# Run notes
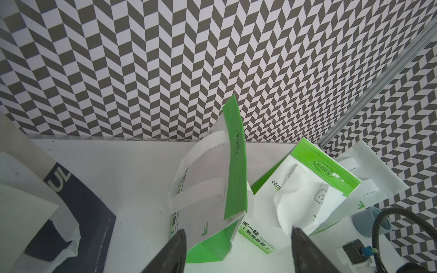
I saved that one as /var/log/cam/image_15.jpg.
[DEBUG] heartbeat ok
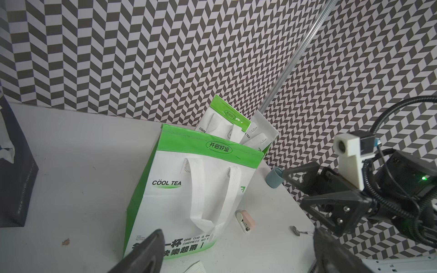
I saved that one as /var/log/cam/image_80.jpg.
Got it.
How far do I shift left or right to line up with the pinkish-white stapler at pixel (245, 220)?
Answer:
4.2cm right, approximately.
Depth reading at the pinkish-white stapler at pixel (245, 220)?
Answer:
48.0cm or so.
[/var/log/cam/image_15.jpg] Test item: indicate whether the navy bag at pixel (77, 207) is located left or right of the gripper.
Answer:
Easy: left.
